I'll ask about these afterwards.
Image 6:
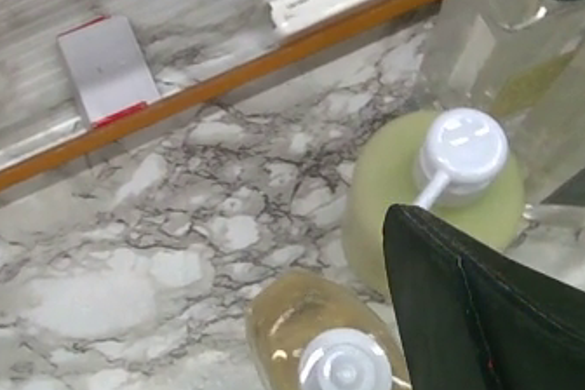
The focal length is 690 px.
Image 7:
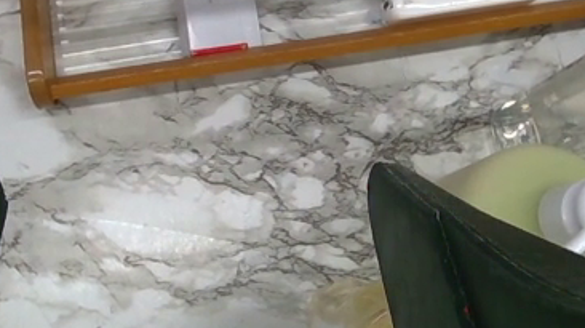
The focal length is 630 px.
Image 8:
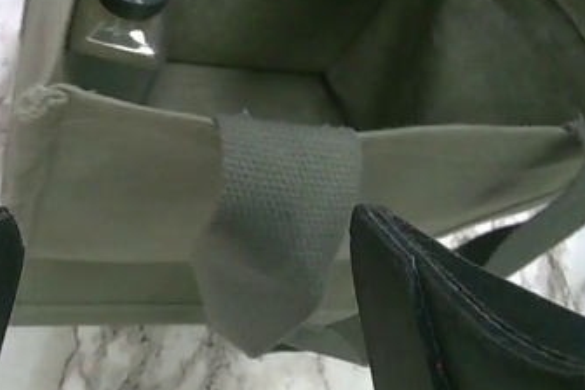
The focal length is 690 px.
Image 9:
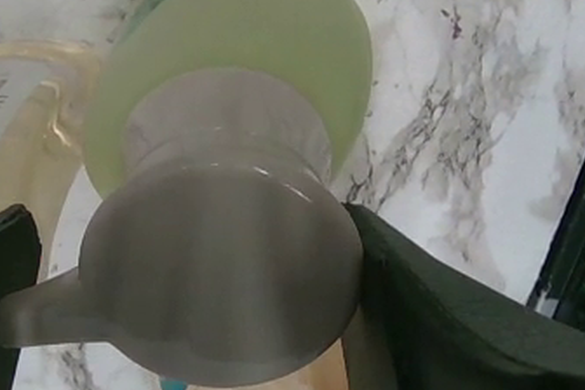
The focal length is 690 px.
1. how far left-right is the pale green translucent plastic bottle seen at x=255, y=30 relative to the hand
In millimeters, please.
17 millimetres to the right
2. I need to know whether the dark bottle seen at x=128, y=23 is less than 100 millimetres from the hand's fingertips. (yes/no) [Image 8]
No
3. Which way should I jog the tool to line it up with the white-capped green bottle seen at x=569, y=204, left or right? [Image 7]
Right
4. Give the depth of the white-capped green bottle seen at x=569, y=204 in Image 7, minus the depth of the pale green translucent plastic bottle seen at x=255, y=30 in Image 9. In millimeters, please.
72 millimetres
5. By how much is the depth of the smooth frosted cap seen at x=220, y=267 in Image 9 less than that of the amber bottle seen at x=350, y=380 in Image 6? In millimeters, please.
96 millimetres
